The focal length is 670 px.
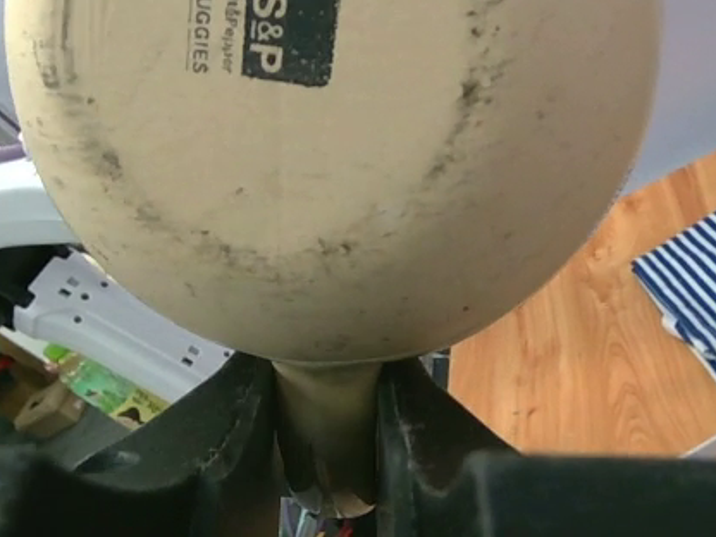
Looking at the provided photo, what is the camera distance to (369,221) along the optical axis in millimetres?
77

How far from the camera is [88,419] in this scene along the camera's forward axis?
145.04 inches

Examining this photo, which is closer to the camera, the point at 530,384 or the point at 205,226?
the point at 205,226

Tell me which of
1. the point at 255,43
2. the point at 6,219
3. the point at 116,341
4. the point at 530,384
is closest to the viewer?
the point at 255,43

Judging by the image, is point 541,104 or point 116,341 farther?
point 116,341

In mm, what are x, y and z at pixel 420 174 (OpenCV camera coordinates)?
(7, -11, 75)

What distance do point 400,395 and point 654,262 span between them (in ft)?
1.665

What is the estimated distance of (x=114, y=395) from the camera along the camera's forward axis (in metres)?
0.905

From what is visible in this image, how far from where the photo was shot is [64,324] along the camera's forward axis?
0.493m

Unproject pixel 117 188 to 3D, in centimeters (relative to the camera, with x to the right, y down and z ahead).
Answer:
(-2.9, -1.0, 7.9)

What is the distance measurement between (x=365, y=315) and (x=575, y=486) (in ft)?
0.172

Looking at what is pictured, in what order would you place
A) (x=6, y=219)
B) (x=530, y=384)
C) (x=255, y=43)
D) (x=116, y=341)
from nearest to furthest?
1. (x=255, y=43)
2. (x=6, y=219)
3. (x=116, y=341)
4. (x=530, y=384)

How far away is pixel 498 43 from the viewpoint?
73 millimetres

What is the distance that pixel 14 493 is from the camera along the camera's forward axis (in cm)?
3.6

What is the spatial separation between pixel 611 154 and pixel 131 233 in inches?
2.35

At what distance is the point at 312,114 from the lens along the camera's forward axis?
2.90 inches

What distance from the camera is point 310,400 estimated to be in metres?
0.107

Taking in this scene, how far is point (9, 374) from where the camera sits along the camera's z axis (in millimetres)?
4437

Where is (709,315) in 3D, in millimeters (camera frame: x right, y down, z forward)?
(253, 34, 478)

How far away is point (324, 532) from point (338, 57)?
1.951 ft

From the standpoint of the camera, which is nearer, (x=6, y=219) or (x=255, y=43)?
(x=255, y=43)

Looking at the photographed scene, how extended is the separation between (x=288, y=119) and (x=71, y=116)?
2.6 cm
